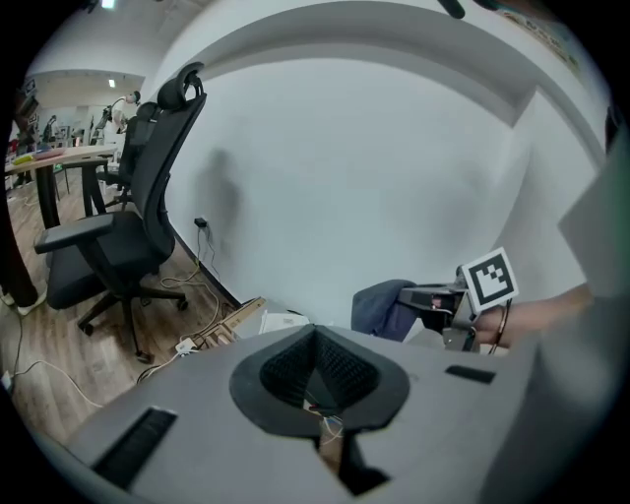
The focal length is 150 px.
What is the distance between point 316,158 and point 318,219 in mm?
203

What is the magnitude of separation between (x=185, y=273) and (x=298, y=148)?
111.0 cm

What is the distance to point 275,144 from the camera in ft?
1.60

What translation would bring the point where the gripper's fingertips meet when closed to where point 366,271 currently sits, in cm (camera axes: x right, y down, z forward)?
(16.1, 1.1, 35.9)

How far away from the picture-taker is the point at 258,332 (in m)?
0.44

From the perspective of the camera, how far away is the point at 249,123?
0.51 meters

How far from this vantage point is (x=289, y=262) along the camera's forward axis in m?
0.59

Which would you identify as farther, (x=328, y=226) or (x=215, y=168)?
(x=215, y=168)

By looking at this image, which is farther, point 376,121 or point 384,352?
point 376,121

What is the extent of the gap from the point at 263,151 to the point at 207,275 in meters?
0.91

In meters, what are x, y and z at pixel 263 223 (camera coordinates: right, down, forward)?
(-0.215, -0.116, 0.595)

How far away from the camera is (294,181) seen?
0.50 m

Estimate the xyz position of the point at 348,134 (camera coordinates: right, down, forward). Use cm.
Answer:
(10.4, -36.2, 38.2)

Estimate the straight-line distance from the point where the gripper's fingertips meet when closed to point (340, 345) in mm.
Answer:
34

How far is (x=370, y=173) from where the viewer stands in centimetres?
39.3

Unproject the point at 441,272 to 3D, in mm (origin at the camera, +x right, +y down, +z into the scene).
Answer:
(384, 62, 369)

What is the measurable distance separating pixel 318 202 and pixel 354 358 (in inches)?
18.59

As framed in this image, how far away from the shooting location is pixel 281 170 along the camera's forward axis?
1.664ft

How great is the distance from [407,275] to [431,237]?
135 mm

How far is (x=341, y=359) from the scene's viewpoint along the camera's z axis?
0.245 feet

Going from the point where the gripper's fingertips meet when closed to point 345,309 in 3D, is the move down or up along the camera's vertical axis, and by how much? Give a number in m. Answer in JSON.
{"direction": "down", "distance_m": 0.165}

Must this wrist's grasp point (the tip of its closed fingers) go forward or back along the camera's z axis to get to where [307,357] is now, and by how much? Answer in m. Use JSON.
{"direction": "back", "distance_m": 0.018}

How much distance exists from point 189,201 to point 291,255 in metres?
0.92

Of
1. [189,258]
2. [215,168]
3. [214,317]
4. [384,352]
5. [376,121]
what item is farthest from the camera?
[189,258]

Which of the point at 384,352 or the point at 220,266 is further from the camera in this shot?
the point at 220,266

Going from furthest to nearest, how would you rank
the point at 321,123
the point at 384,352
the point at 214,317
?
the point at 214,317, the point at 321,123, the point at 384,352

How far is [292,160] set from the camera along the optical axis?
1.574ft
